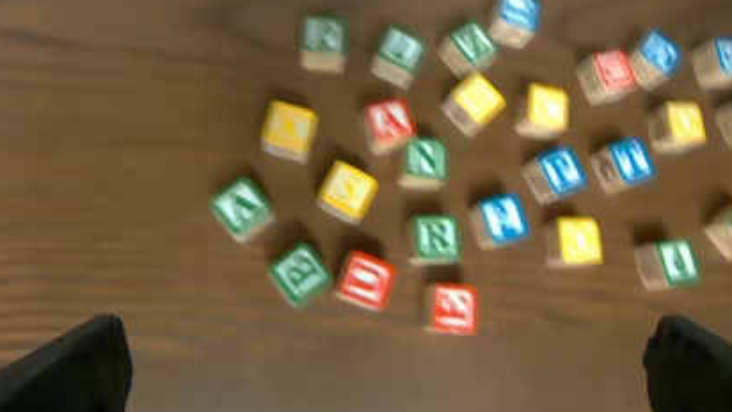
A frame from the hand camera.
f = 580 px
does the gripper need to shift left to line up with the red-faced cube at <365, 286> Yes.
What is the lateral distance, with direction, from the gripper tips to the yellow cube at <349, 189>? 0.023 m to the left.
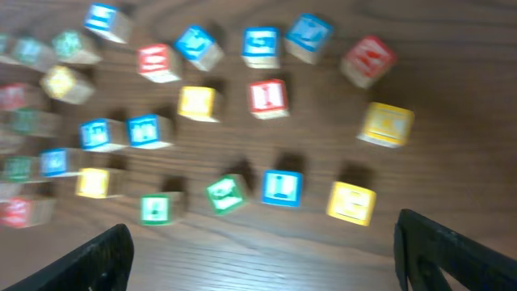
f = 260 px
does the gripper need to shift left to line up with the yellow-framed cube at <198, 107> Yes.
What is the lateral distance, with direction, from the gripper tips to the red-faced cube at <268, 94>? 0.011 m to the right.
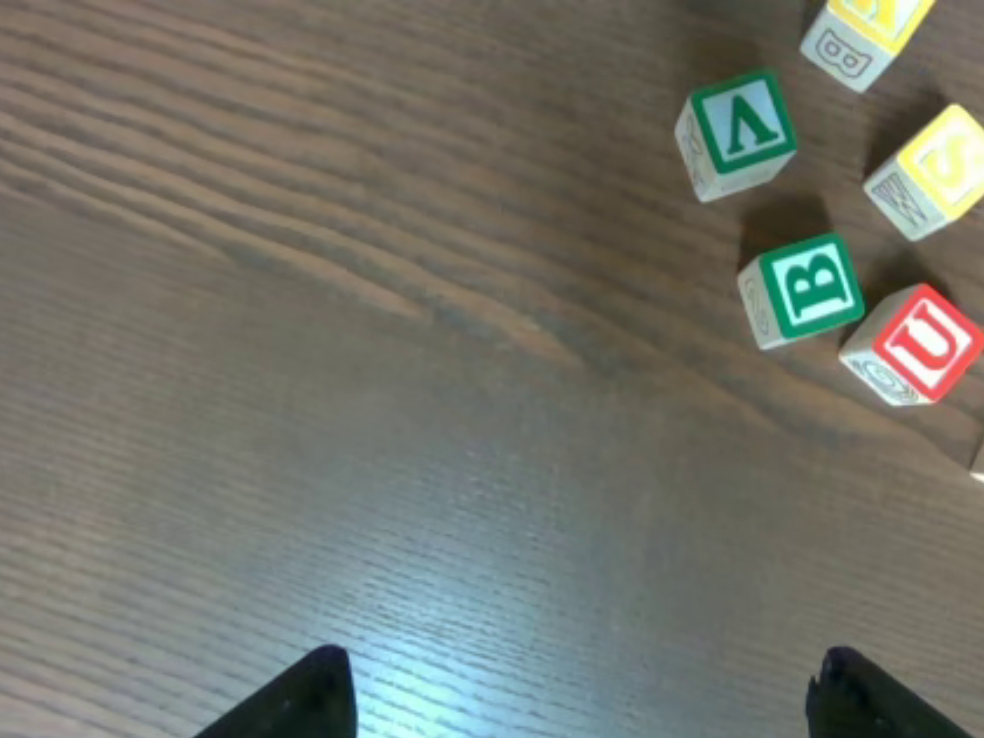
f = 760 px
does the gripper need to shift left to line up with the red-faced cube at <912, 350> No.
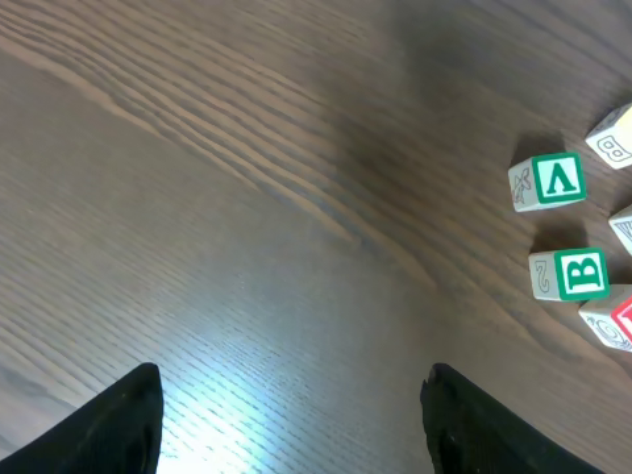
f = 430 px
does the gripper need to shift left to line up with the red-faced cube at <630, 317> No.
